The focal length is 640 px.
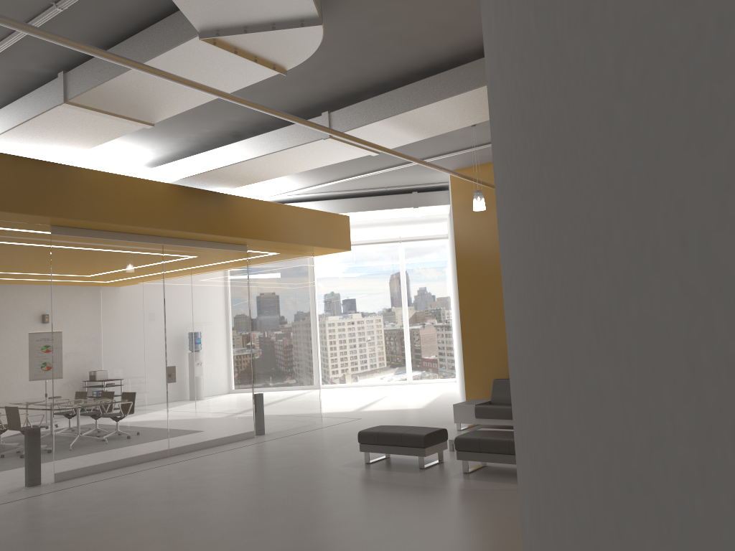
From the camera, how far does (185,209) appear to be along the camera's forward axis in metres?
9.46

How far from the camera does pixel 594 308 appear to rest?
141cm

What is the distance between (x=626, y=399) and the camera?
47.5 inches

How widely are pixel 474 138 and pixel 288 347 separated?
5098 millimetres

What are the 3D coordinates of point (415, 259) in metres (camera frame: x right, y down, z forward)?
(1.48, -0.50, 19.69)

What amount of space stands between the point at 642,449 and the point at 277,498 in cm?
595

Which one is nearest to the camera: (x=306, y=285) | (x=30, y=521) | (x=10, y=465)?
(x=30, y=521)

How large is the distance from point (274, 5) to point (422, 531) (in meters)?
4.29

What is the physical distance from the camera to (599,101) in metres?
1.25

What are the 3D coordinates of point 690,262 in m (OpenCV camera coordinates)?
(0.44, -0.02, 0.86)

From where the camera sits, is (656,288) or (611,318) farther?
(611,318)

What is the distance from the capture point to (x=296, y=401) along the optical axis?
1163cm

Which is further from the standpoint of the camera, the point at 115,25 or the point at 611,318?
the point at 115,25

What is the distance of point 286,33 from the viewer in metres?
5.17

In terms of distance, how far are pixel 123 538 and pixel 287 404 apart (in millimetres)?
5977

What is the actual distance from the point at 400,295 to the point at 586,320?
18.2 meters

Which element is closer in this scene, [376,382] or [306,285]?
[306,285]

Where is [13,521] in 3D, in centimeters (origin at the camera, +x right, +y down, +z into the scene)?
(-349, 243, 627)

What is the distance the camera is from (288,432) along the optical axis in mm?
11045

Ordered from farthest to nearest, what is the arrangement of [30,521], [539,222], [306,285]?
[306,285] → [30,521] → [539,222]

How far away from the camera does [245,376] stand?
10727 millimetres

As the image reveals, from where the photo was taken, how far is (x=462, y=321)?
1138 cm

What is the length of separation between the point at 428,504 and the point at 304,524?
1.21m
